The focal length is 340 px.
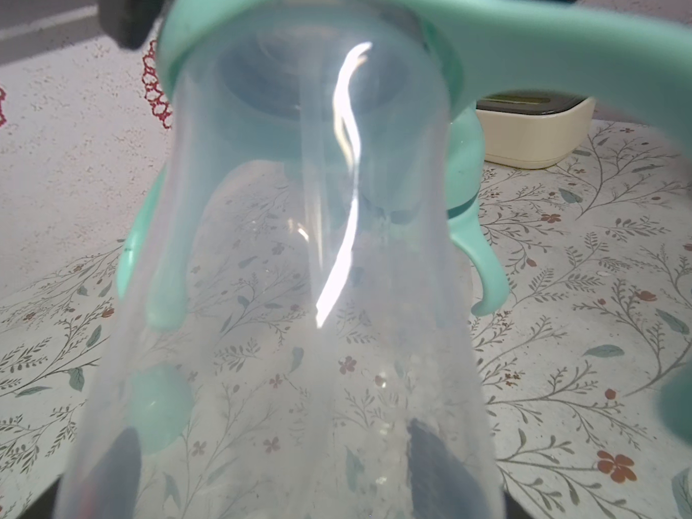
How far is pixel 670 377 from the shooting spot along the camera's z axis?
285 millimetres

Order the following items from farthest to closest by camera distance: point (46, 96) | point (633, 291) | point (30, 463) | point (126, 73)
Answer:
point (126, 73)
point (46, 96)
point (633, 291)
point (30, 463)

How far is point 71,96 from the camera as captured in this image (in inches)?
16.37

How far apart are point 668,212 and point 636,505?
0.300 m

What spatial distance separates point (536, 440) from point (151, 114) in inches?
23.41

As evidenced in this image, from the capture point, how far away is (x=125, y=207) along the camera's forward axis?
52.1 cm

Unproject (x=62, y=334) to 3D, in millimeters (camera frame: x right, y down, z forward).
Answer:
(-345, 87, 364)

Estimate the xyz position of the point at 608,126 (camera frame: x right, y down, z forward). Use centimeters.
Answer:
(36.4, -18.0, 56.3)

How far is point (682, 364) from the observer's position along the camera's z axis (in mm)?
290

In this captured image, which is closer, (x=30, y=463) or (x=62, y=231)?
(x=30, y=463)

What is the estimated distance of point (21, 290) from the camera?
43.5cm

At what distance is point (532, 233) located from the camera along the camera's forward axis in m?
0.413

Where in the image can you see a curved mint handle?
(611, 67)

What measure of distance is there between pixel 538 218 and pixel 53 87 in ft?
2.092

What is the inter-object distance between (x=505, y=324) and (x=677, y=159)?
336mm

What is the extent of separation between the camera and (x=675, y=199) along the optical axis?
1.412ft

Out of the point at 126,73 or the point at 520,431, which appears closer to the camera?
the point at 520,431

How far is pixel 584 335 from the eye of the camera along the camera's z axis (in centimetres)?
31.3
